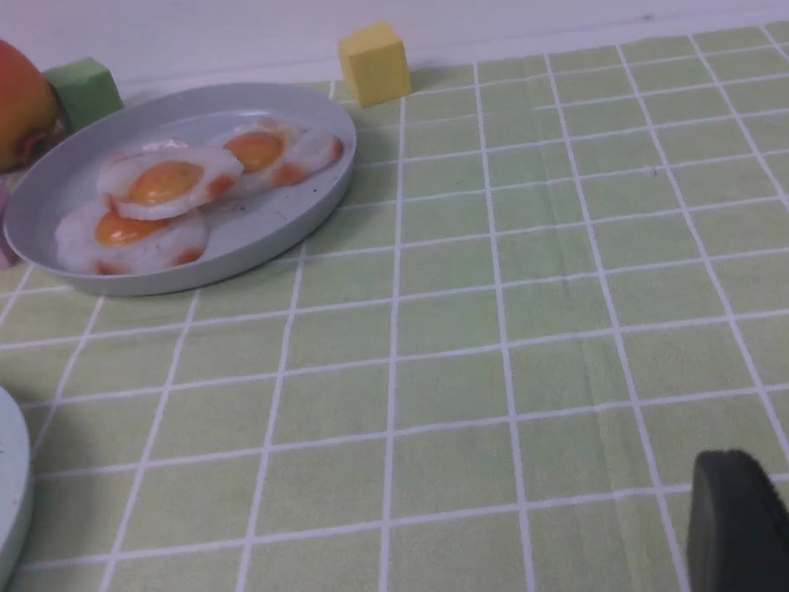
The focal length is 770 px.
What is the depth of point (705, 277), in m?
0.350
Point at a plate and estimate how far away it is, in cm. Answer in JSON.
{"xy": [264, 223], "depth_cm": 40.6}
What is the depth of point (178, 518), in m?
0.284
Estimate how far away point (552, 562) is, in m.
0.256
